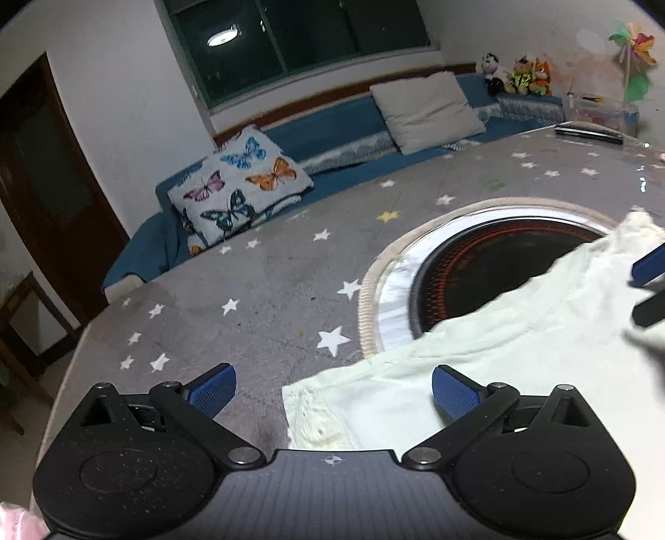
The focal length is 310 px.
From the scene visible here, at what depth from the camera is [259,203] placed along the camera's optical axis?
4.372 feet

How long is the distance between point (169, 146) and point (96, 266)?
1.007 metres

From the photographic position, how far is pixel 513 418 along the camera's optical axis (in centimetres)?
7.9

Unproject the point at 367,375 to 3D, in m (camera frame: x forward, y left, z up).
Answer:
(0.187, -0.021, -0.052)

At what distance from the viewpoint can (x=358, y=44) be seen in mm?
1956

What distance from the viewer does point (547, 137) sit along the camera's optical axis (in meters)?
0.443

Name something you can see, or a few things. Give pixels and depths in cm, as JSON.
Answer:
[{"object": "grey star-print table cover", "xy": [249, 283], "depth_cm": 33.7}]

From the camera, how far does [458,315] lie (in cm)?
21.7

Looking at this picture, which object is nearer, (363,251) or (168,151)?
(363,251)

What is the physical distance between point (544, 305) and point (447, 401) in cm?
13.0

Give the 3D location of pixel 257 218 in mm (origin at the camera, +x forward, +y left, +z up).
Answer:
(1343, 349, 333)

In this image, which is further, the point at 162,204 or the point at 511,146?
the point at 162,204

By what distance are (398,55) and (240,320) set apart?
2659mm

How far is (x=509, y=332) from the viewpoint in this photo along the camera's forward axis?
183 mm

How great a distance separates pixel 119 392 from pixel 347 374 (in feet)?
0.834

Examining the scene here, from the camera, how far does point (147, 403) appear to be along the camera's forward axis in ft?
0.271

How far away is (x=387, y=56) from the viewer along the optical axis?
1.952 meters

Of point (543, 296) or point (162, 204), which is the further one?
point (162, 204)
